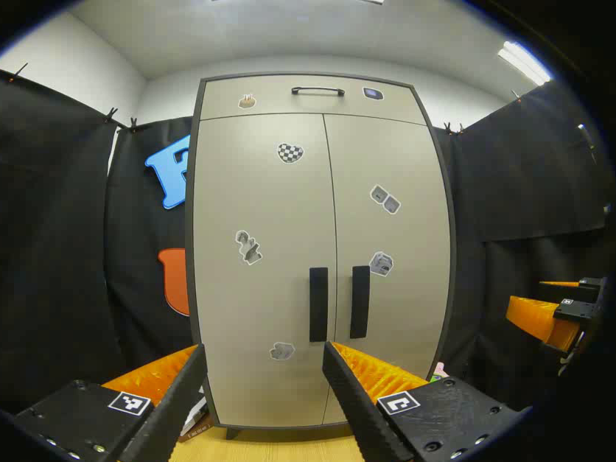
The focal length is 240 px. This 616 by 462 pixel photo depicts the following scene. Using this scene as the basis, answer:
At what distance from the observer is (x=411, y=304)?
413 mm

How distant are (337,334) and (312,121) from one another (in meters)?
0.45

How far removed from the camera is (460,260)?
0.91 m

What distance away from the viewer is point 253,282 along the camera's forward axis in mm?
370

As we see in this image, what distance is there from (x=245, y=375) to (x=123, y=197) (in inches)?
34.78

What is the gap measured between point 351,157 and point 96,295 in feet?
3.15

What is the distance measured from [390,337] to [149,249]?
88.1 cm

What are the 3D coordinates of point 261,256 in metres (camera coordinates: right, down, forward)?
(-0.076, 0.048, 0.375)

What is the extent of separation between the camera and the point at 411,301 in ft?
1.36

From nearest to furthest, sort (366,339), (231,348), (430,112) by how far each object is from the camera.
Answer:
(231,348) → (366,339) → (430,112)

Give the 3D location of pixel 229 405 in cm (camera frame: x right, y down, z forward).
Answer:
(-14.8, 41.9, 34.7)

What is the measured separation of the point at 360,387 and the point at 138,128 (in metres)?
1.25

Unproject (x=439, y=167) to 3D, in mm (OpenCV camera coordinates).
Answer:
(281, -152, 427)

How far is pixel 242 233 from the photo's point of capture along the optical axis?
0.37 m

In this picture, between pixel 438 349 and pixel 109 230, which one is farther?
pixel 109 230

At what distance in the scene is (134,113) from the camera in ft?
3.68

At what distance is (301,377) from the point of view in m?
0.37

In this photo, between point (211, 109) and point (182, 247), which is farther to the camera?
point (182, 247)

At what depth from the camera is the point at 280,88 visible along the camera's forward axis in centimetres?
41.5

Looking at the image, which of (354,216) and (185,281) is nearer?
(354,216)

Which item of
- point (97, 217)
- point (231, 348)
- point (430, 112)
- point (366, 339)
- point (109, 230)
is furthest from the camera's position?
point (430, 112)

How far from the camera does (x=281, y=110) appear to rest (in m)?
0.41

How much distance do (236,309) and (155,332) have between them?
0.69m
